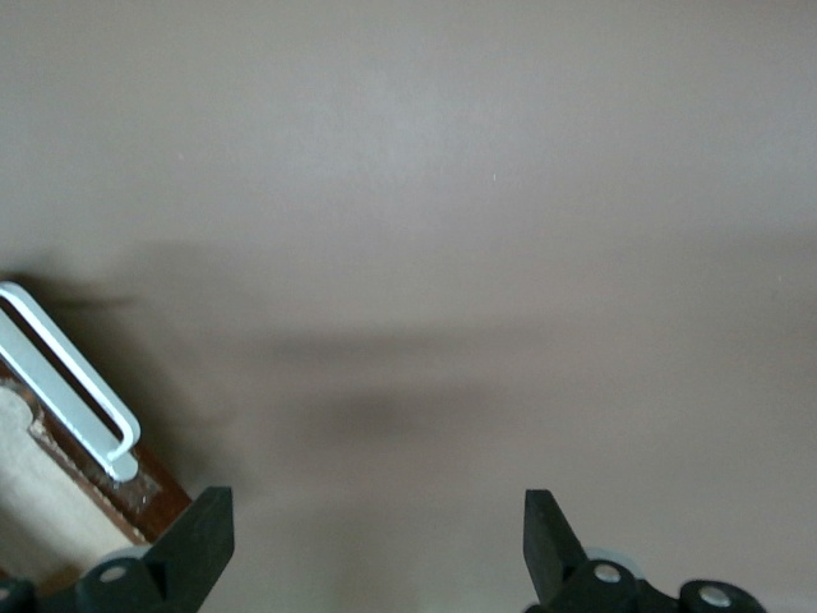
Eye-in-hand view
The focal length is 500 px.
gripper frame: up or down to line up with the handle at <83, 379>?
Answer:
down
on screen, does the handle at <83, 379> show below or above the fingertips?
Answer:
above
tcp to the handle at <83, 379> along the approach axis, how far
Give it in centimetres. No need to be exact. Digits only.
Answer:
23
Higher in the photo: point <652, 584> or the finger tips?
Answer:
the finger tips
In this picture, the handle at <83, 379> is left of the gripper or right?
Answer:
left
